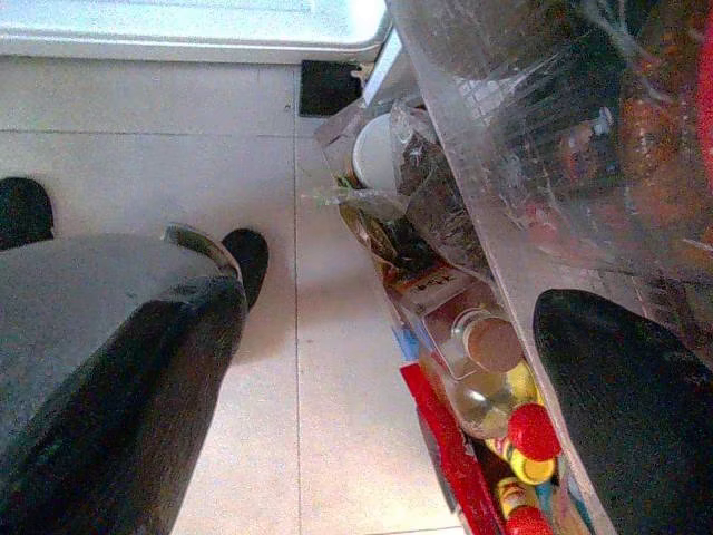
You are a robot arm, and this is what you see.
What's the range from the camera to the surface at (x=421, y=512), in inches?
About 25.6 inches from the camera.
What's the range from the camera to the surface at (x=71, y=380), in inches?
About 2.5 inches from the camera.
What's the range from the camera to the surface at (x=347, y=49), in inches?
About 21.6 inches from the camera.
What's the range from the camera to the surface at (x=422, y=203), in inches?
About 15.1 inches from the camera.
